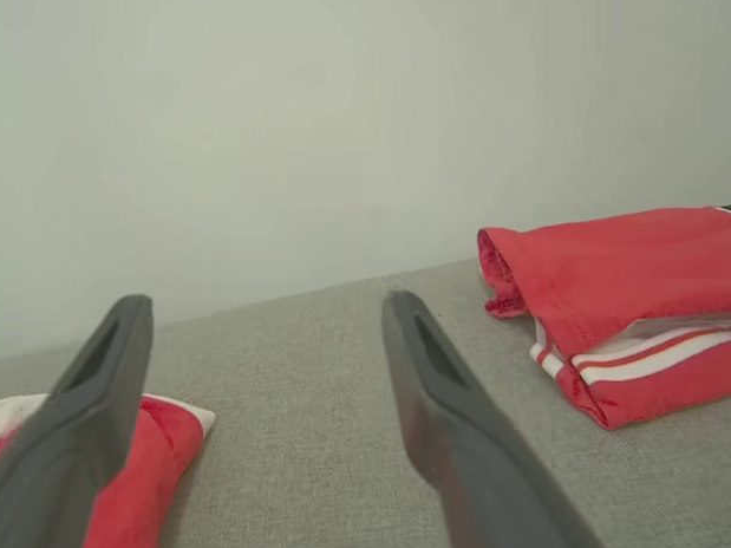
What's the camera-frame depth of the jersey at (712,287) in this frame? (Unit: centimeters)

It's roughly 30.1 cm from the lens.

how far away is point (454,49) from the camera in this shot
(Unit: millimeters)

I'd say 581 mm.

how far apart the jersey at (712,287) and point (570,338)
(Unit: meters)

approx 0.071 m

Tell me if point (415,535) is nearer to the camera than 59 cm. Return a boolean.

True

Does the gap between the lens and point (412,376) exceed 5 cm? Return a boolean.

True

